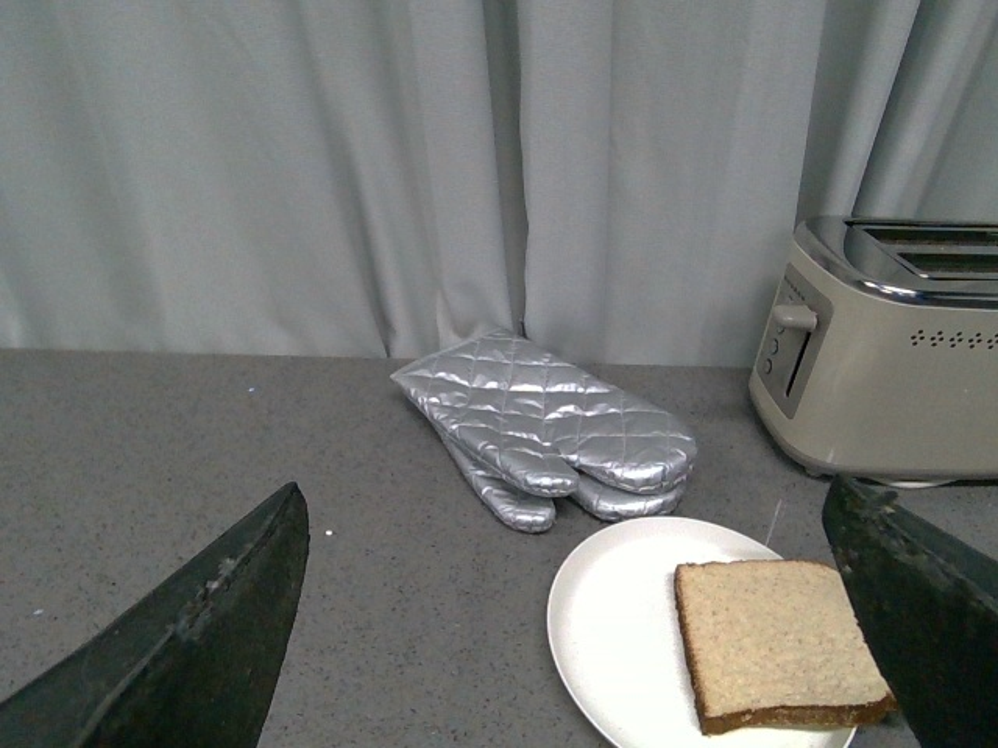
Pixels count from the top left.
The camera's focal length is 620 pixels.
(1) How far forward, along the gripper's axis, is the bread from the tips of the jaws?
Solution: around 0.159 m
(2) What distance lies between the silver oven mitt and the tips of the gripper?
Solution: around 0.440 m
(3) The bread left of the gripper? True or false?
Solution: false
